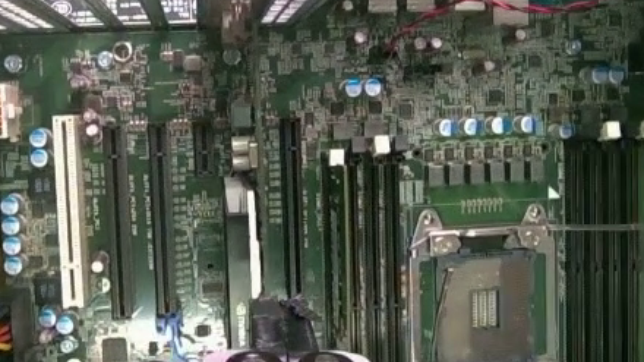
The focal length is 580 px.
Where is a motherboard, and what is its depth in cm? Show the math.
Location: (328, 166)
Edges: (2, 202), (562, 171)
Size in the image = √((562 − 2)² + (202 − 171)²) = 561 px
True size ≈ 27.0 cm
Distance from the camera = focal length × true size ÷ size in the image = 580 × 27.0 ÷ 561 = 27.9 cm
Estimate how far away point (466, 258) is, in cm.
28.4
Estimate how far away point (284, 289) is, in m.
0.276
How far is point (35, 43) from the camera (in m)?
0.264
